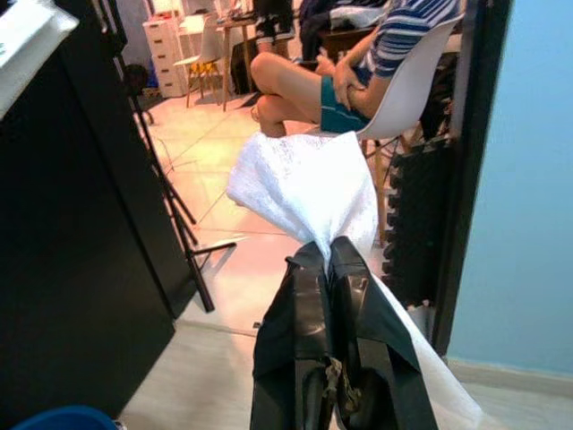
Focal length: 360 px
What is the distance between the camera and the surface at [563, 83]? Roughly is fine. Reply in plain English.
That's 50 centimetres.
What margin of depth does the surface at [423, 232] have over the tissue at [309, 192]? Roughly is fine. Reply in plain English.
About 77 centimetres further away.
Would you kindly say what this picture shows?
It shows a black gripper holding thin white material in front of an opening to a room where someone is seated on a white chair.
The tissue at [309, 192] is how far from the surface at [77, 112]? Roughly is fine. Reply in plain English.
Straight line: 84 centimetres.
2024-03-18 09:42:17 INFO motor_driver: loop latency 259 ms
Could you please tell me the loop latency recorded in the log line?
The recorded loop latency is 259 ms.
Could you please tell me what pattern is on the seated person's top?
The seated person's top has blue and white stripes.
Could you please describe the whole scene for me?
A black gripper is holding a piece of thin white material in the foreground, with a dark panel to the left and a light blue wall to the right. Beyond an opening, a person sits on a white chair in a room with a tiled floor. Further back there are a table, another white chair and a white set of drawers.
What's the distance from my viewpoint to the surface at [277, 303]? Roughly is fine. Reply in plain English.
8 centimetres.
